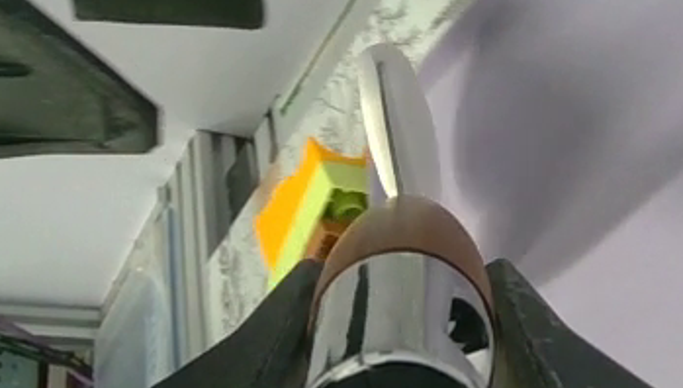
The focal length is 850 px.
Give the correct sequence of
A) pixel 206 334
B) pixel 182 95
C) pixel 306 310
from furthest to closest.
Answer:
pixel 182 95, pixel 206 334, pixel 306 310

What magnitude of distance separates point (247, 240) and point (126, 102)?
28.7 cm

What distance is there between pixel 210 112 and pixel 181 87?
34 mm

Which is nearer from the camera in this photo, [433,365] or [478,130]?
[433,365]

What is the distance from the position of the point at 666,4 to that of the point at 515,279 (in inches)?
5.41

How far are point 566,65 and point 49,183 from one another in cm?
49.2

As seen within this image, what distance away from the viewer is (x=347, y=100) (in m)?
0.414

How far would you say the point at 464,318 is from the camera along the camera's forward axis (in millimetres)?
109

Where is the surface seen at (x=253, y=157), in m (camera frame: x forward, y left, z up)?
(0.573, 0.058, 0.025)

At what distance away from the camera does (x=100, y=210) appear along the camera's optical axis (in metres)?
0.700

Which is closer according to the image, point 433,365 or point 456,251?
point 433,365

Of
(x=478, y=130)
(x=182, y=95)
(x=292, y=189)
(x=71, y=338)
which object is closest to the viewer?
(x=478, y=130)

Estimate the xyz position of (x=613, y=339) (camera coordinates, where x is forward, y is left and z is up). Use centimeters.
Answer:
(23.2, -7.6, -4.1)

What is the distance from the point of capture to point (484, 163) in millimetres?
298

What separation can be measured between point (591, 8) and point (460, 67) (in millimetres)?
70

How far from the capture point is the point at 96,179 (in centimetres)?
66.4

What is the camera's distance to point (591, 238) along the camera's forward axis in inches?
9.63

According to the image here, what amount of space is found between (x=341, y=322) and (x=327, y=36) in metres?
0.399

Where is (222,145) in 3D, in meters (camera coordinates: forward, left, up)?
(0.627, 0.086, 0.035)

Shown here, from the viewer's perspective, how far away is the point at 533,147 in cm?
27.5

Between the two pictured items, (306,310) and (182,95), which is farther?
(182,95)

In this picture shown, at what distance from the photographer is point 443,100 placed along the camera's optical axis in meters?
0.327

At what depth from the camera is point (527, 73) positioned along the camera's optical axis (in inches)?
11.11
